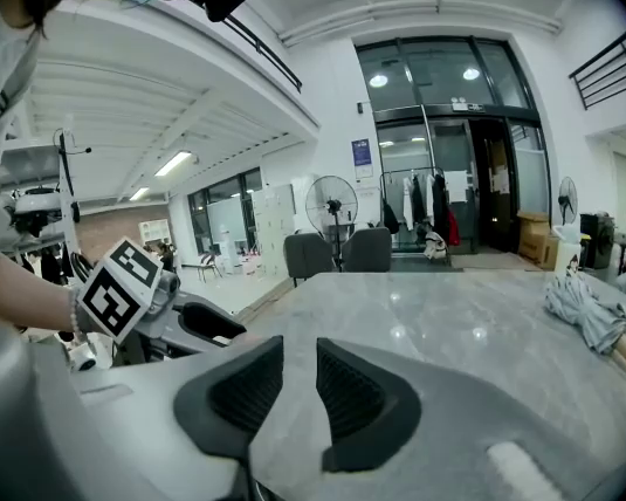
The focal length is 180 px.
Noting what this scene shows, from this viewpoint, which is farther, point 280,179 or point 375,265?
point 280,179

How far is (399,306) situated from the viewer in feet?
1.355

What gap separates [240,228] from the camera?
14.179 feet

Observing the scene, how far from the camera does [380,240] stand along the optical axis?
1.350 metres

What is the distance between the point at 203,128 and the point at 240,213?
2.344 meters

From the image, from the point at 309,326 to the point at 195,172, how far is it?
202.16 inches

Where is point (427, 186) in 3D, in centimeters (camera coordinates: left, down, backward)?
(-167.1, -91.8, -225.7)

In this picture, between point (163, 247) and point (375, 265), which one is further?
point (163, 247)

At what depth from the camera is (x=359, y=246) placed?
1359mm

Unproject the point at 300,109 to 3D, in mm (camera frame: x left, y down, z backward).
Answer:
(161, -2110, -2217)

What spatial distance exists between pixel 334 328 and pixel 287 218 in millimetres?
2851

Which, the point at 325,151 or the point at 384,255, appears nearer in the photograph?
the point at 384,255

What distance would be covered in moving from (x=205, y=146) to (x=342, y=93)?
2.701 m

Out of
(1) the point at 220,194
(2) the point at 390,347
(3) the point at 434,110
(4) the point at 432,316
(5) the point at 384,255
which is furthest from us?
(1) the point at 220,194

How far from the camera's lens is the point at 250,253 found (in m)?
4.144

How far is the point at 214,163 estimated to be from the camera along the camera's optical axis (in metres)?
3.634

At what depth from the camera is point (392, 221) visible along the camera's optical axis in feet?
8.939

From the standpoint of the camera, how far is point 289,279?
10.398 feet

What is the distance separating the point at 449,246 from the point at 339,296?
2938 mm

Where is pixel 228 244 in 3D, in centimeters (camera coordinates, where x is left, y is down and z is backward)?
(214.2, -16.7, -418.5)

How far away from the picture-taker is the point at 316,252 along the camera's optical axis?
145.8cm

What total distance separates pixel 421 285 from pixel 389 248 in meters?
0.941

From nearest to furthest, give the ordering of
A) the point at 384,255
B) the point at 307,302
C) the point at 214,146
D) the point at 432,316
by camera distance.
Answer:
the point at 432,316 < the point at 307,302 < the point at 384,255 < the point at 214,146
